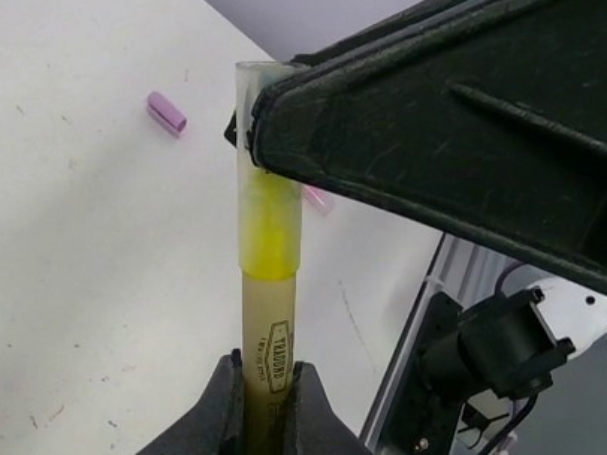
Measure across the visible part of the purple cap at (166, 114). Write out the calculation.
Physical span ≈ 4.4 cm
Edge pixels: (148, 97), (182, 128)
Apparent span = √((182 - 148)² + (128 - 97)²) = 46 px
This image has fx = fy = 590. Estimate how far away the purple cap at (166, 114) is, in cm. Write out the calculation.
Distance = focal length × physical span / apparent span = 590 × 4.4 / 46 = 56.4 cm
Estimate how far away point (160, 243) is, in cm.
50.3
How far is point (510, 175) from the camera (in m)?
0.106
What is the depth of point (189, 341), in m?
0.478
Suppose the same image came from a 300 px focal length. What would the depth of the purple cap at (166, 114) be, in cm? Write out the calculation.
Distance = focal length × physical span / apparent span = 300 × 4.4 / 46 = 28.7 cm
